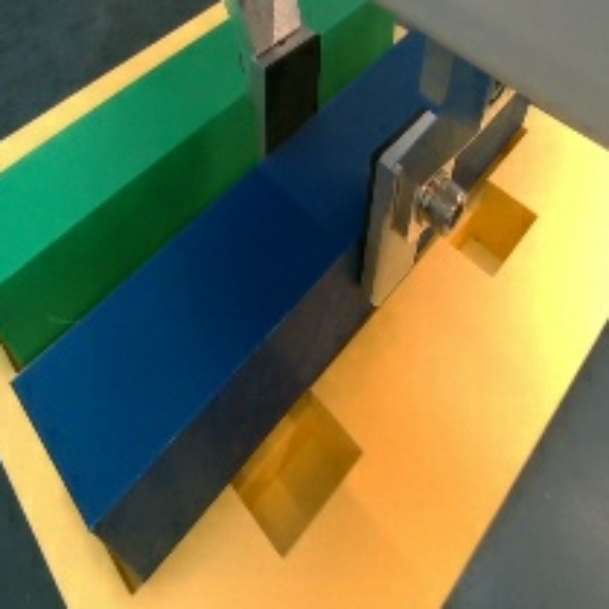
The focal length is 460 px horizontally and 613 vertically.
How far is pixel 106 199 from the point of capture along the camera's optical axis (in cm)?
15.0

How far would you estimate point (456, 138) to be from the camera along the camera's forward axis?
0.105 meters

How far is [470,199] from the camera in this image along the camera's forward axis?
0.624ft

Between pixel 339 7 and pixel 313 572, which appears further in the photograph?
pixel 339 7

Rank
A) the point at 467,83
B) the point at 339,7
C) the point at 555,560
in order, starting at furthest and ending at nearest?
the point at 339,7 → the point at 555,560 → the point at 467,83

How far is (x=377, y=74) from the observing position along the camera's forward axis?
0.159 metres

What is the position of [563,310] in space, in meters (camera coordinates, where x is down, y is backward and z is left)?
(0.001, -0.155, -0.089)

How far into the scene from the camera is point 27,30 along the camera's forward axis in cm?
28.5

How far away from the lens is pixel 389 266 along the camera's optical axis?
0.404 ft

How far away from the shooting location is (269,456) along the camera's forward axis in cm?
14.6

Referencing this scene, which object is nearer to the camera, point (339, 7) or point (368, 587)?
point (368, 587)

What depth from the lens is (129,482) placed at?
0.299 feet

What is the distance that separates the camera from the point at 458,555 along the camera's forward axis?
121 millimetres

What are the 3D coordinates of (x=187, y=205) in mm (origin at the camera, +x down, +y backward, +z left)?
(-29, -176, 45)

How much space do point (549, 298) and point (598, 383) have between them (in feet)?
0.221

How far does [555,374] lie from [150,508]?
0.405 ft

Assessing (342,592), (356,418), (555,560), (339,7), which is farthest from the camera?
(339,7)

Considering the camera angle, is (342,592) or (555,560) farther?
(555,560)

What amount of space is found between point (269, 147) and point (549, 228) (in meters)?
0.109

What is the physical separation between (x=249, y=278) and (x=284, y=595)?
0.062 meters

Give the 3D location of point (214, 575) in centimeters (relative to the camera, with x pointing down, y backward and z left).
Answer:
(5.4, -11.9, 2.4)

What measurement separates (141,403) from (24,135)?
164mm

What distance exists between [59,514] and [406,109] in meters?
0.141
